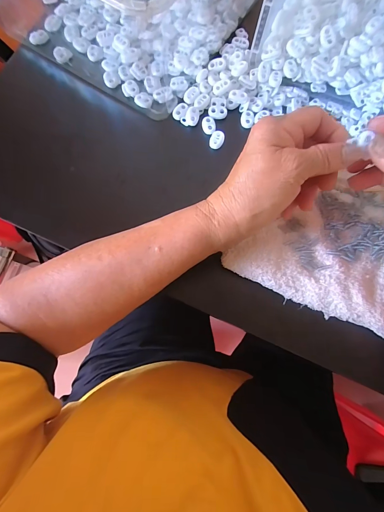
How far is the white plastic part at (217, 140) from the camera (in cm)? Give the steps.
Edge pixels: (217, 130), (217, 149)
True span ≈ 2.3 cm
Apparent span = 149 - 130 = 19 px
Focal length ≈ 280 px
Distance from the camera = focal length * true span / apparent span = 280 * 2.3 / 19 = 33.9 cm
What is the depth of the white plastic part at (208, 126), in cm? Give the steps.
Edge pixels: (208, 116), (208, 135)
True span ≈ 2.2 cm
Apparent span = 135 - 116 = 19 px
Distance from the camera = focal length * true span / apparent span = 280 * 2.2 / 19 = 32.4 cm
